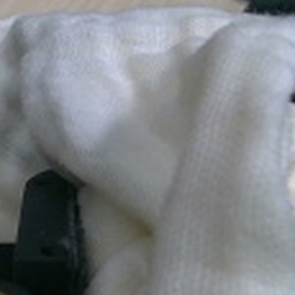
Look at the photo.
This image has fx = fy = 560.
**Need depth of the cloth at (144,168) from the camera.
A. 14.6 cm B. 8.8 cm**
B

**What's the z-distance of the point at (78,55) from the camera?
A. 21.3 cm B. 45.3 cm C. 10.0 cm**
C

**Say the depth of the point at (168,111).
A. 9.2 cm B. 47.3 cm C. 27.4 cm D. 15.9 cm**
A

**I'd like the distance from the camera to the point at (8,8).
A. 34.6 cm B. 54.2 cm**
A

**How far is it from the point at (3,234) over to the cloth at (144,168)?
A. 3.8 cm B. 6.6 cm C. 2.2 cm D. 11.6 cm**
A

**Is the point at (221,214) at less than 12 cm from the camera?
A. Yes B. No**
A

